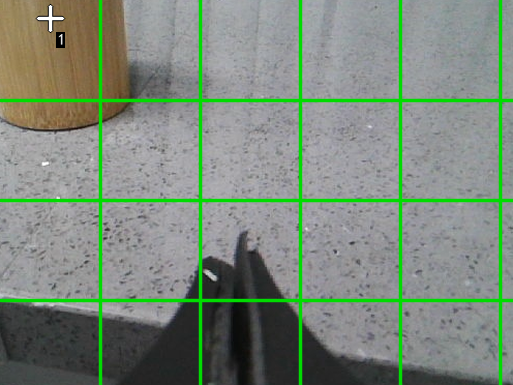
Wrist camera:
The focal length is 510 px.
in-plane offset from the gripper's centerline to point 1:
0.09 m to the left / 0.04 m up
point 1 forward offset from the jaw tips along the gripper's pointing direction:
0.17 m
